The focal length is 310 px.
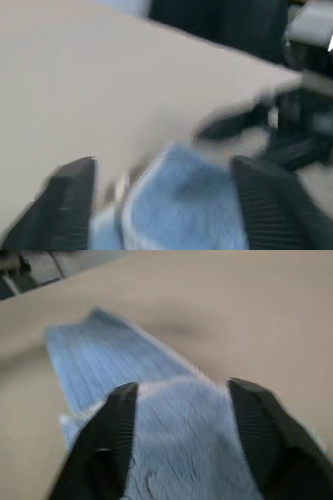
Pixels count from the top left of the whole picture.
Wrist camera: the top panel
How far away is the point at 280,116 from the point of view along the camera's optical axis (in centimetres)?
25.0

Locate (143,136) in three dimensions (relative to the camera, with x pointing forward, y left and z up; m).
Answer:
(0.313, 0.023, -0.012)

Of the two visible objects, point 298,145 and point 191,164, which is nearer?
point 298,145

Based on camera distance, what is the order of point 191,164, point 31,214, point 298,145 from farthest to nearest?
point 191,164 > point 298,145 > point 31,214

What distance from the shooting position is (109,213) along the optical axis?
221 millimetres

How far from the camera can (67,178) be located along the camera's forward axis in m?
0.077

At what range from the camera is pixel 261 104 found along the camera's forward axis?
26.0 cm

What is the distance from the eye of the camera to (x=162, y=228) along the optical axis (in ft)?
0.729

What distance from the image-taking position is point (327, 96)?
0.241m

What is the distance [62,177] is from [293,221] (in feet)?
0.180

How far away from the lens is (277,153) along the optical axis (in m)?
0.215

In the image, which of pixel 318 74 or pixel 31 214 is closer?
pixel 31 214

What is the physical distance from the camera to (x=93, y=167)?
0.106 metres

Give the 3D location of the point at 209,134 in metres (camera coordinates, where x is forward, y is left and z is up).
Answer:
(0.240, -0.031, -0.007)

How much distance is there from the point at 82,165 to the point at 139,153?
20.4cm

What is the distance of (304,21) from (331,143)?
8.7cm

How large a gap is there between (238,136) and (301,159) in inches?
1.85
